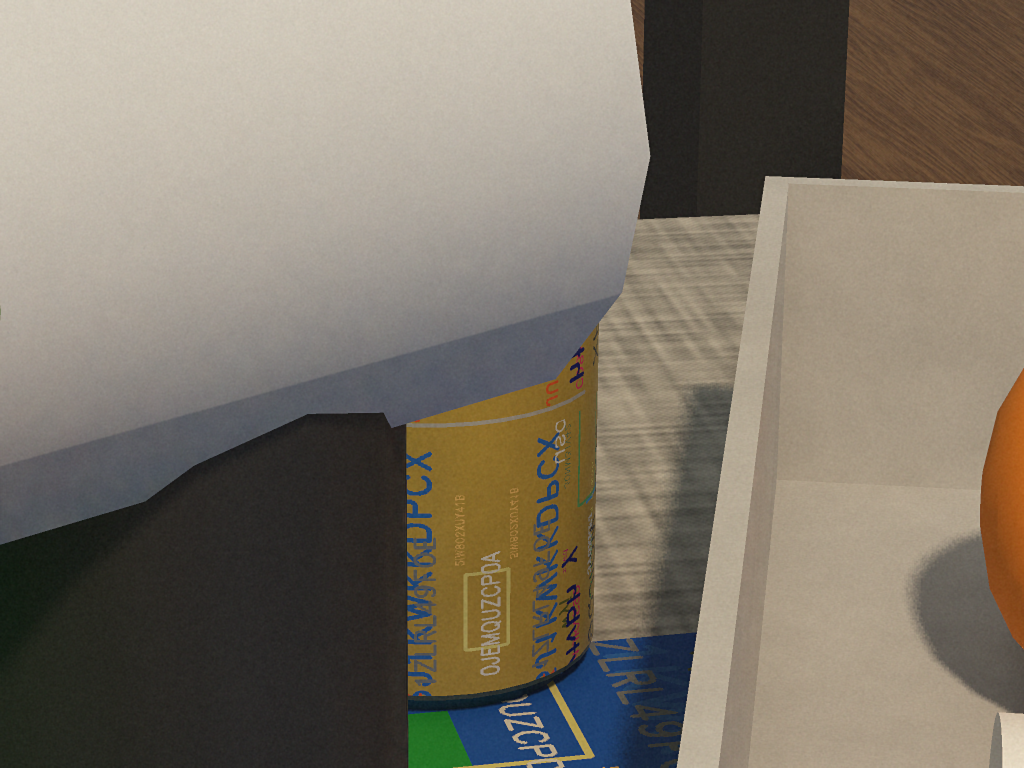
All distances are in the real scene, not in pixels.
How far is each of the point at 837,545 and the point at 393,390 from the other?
358 mm

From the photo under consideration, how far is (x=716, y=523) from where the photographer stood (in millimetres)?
457

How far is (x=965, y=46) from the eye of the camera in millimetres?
4021

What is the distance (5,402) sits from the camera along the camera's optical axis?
0.249m

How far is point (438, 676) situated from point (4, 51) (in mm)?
323

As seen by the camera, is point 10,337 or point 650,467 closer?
point 10,337

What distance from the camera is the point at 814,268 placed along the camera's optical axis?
0.652m

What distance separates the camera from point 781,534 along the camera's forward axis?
63.9 cm

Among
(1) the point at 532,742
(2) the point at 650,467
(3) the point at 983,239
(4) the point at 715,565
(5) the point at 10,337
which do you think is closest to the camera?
(5) the point at 10,337

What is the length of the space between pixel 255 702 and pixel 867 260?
1.255 feet

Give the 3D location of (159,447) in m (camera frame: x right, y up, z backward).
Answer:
(-0.033, -0.006, -0.268)

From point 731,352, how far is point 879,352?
0.113m

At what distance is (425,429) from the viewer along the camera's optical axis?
53.8 centimetres

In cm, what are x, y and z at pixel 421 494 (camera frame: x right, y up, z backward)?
(-1.7, -2.1, -54.2)

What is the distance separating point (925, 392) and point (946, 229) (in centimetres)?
3.9

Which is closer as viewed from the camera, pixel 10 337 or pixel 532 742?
pixel 10 337

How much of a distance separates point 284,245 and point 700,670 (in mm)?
160

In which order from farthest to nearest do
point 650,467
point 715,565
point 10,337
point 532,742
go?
point 650,467 > point 532,742 > point 715,565 > point 10,337

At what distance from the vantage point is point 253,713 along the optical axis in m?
0.288

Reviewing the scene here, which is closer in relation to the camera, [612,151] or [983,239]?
[612,151]

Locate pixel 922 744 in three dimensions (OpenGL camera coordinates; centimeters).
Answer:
(7.8, -6.8, -54.3)

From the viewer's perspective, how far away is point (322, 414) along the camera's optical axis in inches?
11.13

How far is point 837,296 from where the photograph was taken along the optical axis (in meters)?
0.654
